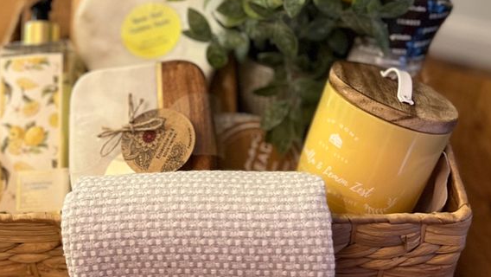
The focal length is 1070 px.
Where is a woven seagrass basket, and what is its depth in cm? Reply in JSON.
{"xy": [33, 243], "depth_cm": 76.3}
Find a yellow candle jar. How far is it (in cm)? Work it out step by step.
Location: (375, 139)
Opposite edges: (341, 212), (406, 74)
Size in the image = sqrt((406 - 341)^2 + (212 - 74)^2) = 153 px
True size: about 10.9 cm
Depth = focal length * true size / size in the image = 1070 * 10.9 / 153 = 76.2 cm
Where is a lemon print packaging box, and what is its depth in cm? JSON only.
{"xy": [32, 117], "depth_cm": 85.7}
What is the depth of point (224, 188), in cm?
73.1
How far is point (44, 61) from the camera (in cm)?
87.9
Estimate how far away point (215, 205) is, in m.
0.72
